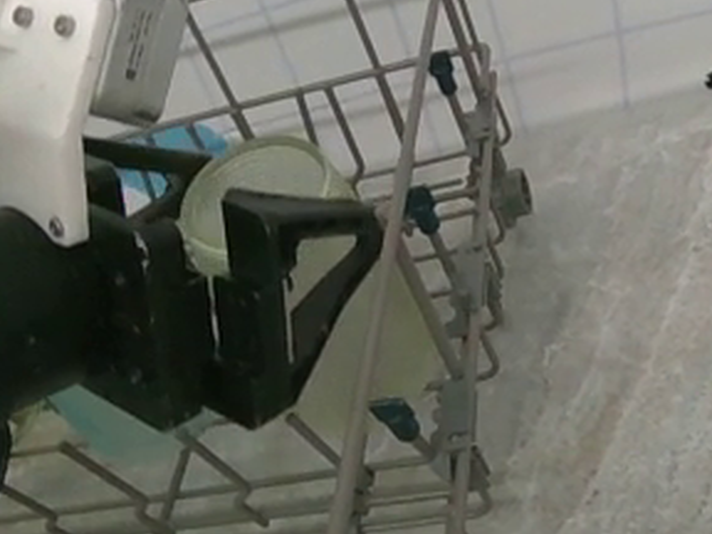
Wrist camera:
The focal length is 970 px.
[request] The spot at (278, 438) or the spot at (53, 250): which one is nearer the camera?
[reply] The spot at (53, 250) is closer to the camera.
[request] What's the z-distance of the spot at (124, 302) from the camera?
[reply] Looks like 0.28 meters.
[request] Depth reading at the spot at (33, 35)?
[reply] 0.26 meters or so.
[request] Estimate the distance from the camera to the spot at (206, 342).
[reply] Roughly 0.29 meters from the viewpoint.
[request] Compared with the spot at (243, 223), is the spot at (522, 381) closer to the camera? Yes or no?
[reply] No
